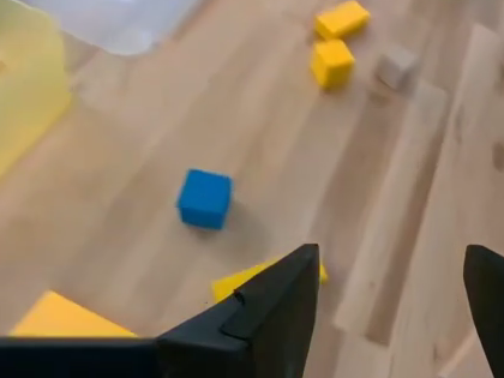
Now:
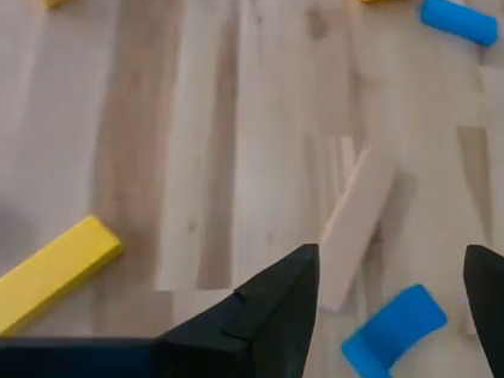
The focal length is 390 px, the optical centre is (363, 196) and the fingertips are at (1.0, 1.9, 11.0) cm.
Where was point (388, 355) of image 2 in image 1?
out of view
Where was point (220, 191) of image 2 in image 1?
[399, 263]
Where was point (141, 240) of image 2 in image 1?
[334, 279]
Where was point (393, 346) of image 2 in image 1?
out of view
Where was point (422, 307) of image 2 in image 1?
out of view
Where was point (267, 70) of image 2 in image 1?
[455, 181]
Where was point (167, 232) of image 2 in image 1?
[352, 281]
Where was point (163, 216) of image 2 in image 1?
[354, 267]
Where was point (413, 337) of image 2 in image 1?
out of view
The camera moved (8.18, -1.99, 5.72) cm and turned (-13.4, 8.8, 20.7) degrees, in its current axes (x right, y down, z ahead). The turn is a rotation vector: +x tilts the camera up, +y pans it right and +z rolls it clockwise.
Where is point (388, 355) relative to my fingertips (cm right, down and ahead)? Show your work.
In image 1: out of view, so can't triangulate
Depth by eye ≈ 24.0 cm
Right of the camera = (x - centre x) · depth / focal length = (388 - 363) · 24.0 / 390 = 1.5 cm
Down from the camera = (y - centre y) · depth / focal length = (355 - 196) · 24.0 / 390 = 9.8 cm
From the fingertips = (right, down, depth) - fingertips = (1.5, 9.8, 24.0) - (1.0, 1.9, 11.0) = (0.5, 7.9, 13.0) cm
Between the fingers? no
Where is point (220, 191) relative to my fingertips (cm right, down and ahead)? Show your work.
In image 1: (399, 263)
Lens distortion: small
With the camera's turn undone = (399, 263) rotated by (13.4, -8.8, -20.7) degrees = (345, 167)
Disparity in x = 345 - 220 = 125 px
Pixels from centre = 345 - 363 = -18 px
Depth = (focal length · move right - pixels from centre · move ahead) / disparity = (390 · 8.18 - (-18) · 5.72) / 125 = (3190.2 - (-102.96)) / 125 = 3293.16 / 125 = 26.3 cm
Right of the camera = (x - centre x) · depth / focal length = (220 - 363) · 26.3 / 390 = -9.6 cm
Down from the camera = (y - centre y) · depth / focal length = (191 - 196) · 26.3 / 390 = -0.3 cm
From the fingertips = (right, down, depth) - fingertips = (-9.6, -0.3, 26.3) - (1.0, 1.9, 11.0) = (-10.6, -2.2, 15.3) cm
Between the fingers? no
